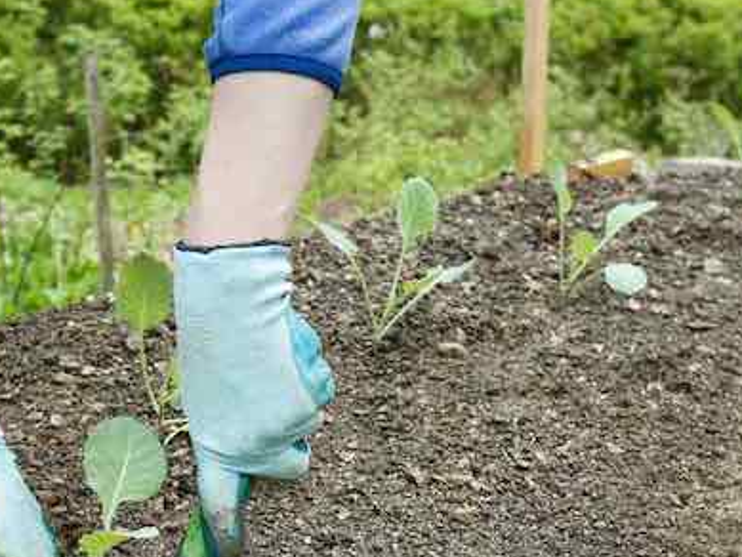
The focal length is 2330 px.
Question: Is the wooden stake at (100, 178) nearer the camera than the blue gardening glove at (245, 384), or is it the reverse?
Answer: The blue gardening glove.

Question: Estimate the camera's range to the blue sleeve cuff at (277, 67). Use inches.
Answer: That's 53.0 in.

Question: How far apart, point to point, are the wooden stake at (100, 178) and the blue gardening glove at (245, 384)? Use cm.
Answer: It's about 73.2 cm.

